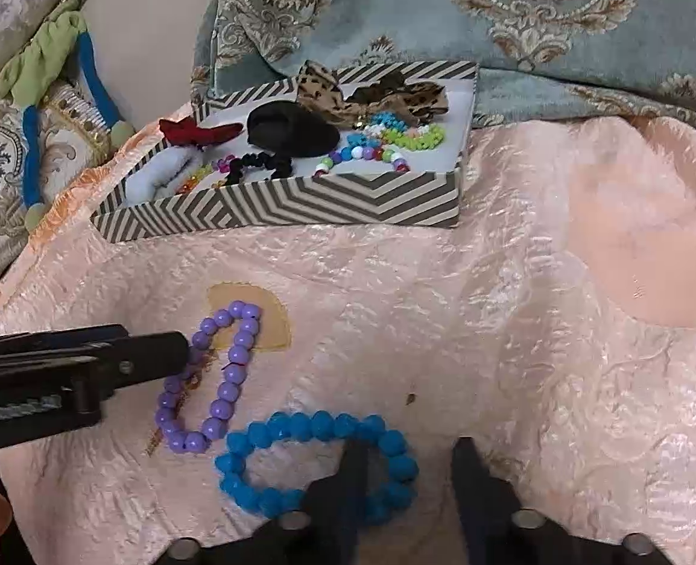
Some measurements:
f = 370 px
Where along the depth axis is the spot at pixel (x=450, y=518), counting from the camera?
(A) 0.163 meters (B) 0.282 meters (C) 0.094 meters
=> C
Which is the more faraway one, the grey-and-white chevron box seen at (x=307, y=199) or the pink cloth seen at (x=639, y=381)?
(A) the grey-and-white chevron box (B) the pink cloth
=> A
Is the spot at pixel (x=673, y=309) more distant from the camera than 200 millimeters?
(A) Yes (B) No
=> B
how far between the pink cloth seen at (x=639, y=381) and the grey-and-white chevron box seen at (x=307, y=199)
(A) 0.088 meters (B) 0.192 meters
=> B
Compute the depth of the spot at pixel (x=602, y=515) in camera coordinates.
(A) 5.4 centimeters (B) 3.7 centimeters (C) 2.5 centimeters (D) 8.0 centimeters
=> D
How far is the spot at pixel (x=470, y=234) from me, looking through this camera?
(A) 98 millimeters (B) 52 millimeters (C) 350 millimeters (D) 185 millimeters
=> D
